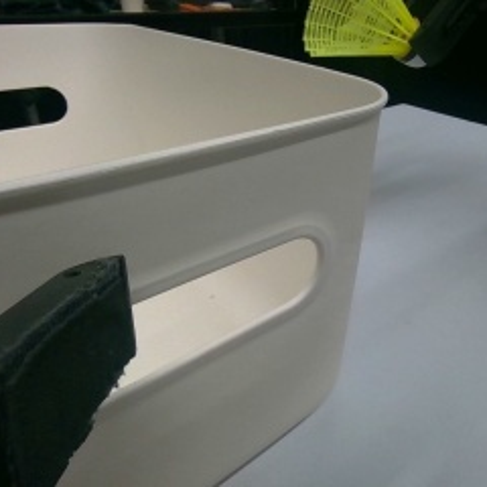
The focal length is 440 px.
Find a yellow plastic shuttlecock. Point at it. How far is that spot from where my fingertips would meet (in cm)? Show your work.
Where the fingertips would meet: pixel (346, 273), depth: about 11.4 cm
Yellow plastic shuttlecock: pixel (354, 27), depth: about 28.3 cm
Ahead = object depth - fingertip depth = 28.3 - 11.4 = 16.9 cm
Right of the fingertips: about 2.0 cm
Down from the fingertips: about -14.7 cm
Straight-line distance = sqrt(ahead^2 + right^2 + down^2) = sqrt(16.9^2 + 2.0^2 + (-14.7)^2) = 22.5 cm
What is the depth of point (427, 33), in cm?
26.9
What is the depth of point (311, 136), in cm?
13.2
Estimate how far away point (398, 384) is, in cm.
23.1
